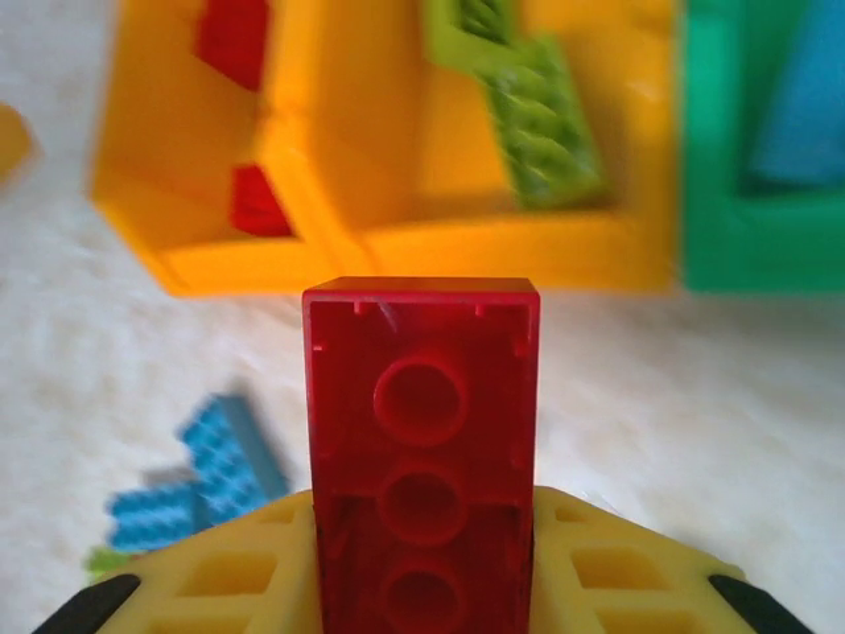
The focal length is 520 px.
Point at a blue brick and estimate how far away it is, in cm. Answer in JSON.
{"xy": [235, 468], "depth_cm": 25.1}
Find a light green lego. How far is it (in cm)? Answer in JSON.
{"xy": [544, 135], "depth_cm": 19.2}
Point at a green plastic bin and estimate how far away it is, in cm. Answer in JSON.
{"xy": [755, 237], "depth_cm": 13.6}
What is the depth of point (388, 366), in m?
0.077
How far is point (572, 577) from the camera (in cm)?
6.3
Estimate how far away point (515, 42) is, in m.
0.216
